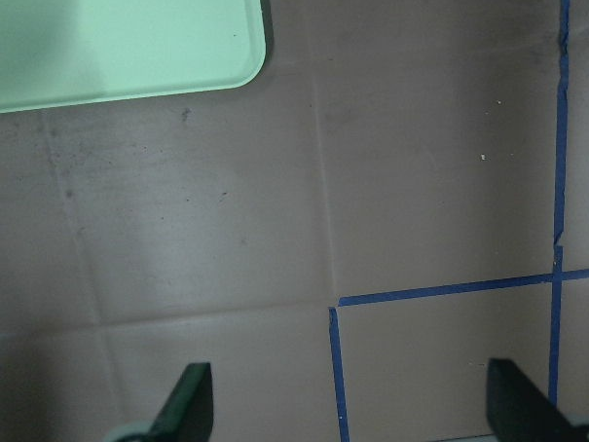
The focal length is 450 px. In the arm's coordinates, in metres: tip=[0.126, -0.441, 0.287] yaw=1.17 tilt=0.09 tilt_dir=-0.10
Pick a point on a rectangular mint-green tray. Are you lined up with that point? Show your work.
Rectangular mint-green tray: at (88, 38)
Spot straight below the gripper: (320, 213)
Gap right in the image ≈ -0.200 m
Gap up in the image ≈ 0.165 m
Image right, in the arm's axes = (cos(yaw), sin(yaw)) = (cos(1.17), sin(1.17)) = (0.390, 0.921)
Image up, in the arm's axes = (-sin(yaw), cos(yaw)) = (-0.921, 0.390)
Move = gap right × image right + gap up × image up = -0.200 × (0.390, 0.921) + 0.165 × (-0.921, 0.390) = (-0.230, -0.120) m
Goal = tip + move = (0.126, -0.441) + (-0.230, -0.120) = (-0.104, -0.561) m
Length of the move = √((-0.230)² + (-0.120)²) = 0.259 m
Lined up (within 0.02 m)? 0.259 ≥ 0.02, so no
